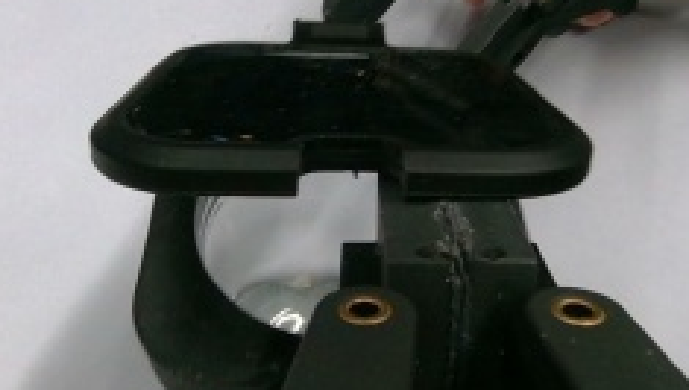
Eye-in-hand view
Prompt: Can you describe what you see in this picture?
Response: I see a black mechanical assembly with a glossy dark panel across the top, a clear, shiny object in a curved opening below it, and a pale surface behind.

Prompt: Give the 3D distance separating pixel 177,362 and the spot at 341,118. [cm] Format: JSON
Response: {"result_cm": 4.0}

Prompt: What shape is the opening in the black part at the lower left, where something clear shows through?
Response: The opening is rounded, with a curved edge.

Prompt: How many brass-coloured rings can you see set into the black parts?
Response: Two rings.

